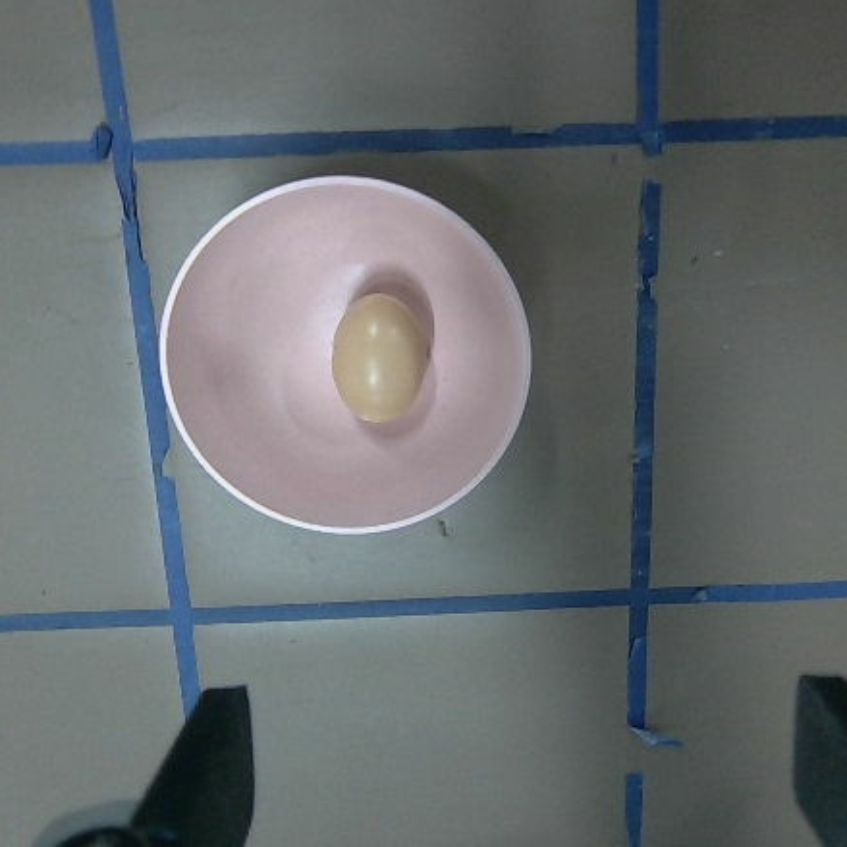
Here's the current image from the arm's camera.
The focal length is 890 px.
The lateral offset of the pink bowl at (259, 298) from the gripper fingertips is 4 inches to the left.
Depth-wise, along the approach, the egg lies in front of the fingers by 9 inches.
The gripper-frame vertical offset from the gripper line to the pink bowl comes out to 3 inches up.
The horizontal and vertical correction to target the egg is 2 inches to the left and 2 inches up.
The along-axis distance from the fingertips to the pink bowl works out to 10 inches.
